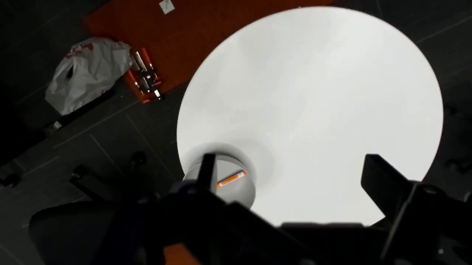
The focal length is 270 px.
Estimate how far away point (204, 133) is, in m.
0.622
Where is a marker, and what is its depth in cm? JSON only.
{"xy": [232, 179], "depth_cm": 63.8}
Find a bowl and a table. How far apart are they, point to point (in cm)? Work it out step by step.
Bowl: pixel (239, 195), depth: about 65.8 cm
Table: pixel (313, 84), depth: about 57.6 cm
Difference in the image plane: about 29.9 cm
Depth difference = 65.8 - 57.6 = 8.2 cm
Total distance = sqrt(difference in the image plane^2 + depth difference^2) = sqrt(29.9^2 + 8.2^2) = 31.0 cm
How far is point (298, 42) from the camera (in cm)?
54.0
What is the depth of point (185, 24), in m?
1.293
